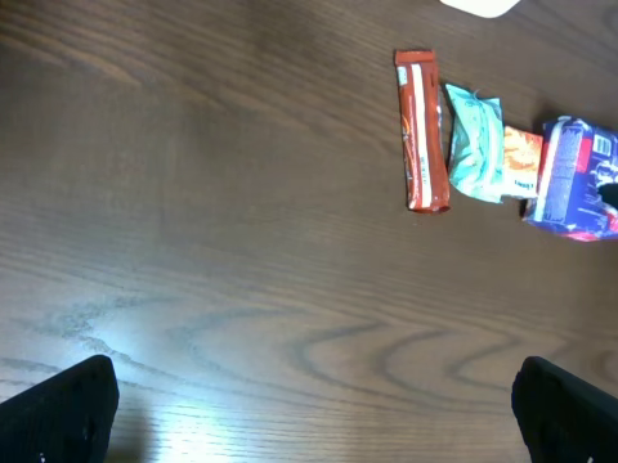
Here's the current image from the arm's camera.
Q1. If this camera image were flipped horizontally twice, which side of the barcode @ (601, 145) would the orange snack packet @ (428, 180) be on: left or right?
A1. left

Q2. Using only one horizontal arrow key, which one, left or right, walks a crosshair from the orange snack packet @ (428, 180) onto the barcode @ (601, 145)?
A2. right

